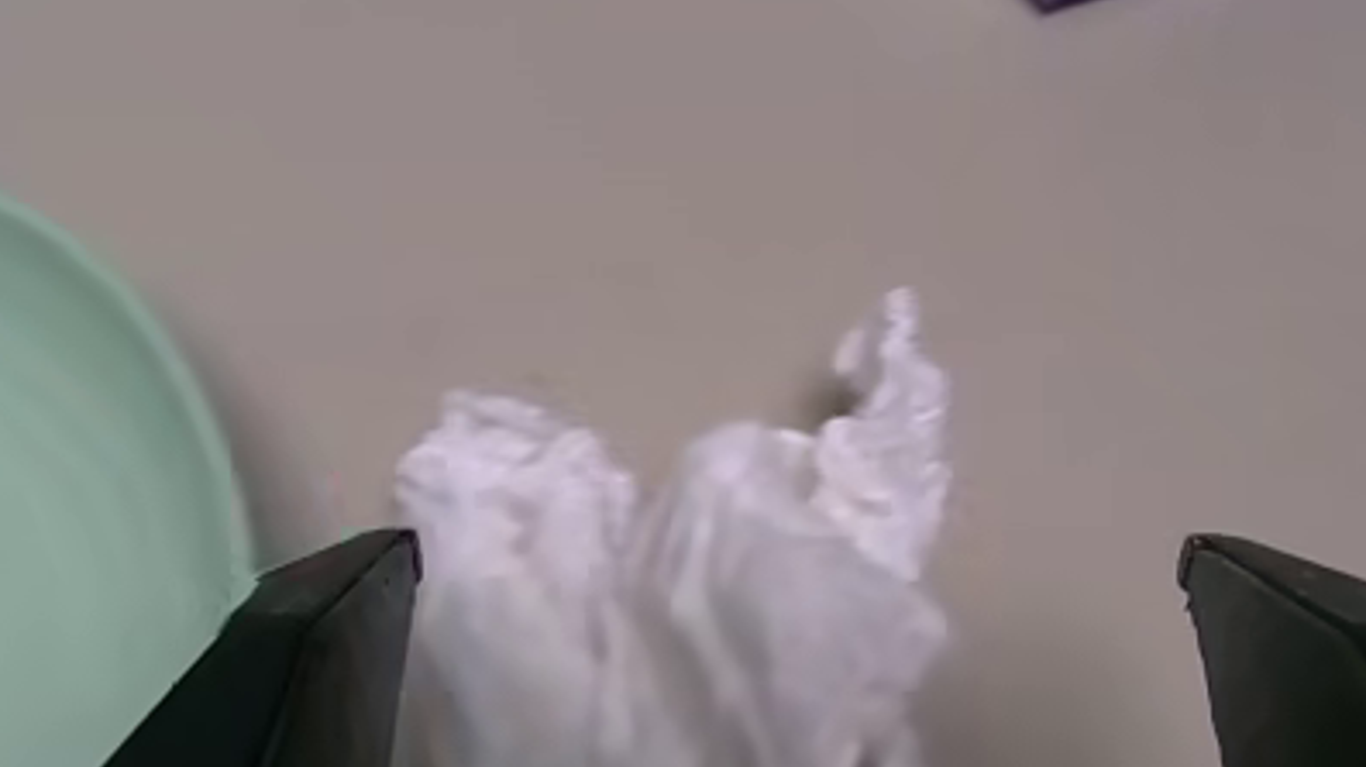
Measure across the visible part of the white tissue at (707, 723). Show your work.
Actual span ≈ 5.8 cm
Edge pixels: (432, 759), (909, 697)
Span in the image = sqrt((909 - 432)^2 + (759 - 697)^2) = 481 px
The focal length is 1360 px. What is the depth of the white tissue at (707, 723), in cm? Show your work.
Distance = focal length * actual span / span in the image = 1360 * 5.8 / 481 = 16.4 cm
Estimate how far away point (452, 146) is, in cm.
24.1
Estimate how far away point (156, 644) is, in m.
0.17
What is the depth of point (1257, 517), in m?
0.20
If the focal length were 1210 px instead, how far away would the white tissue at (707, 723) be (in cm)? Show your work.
Distance = focal length * actual span / span in the image = 1210 * 5.8 / 481 = 14.6 cm
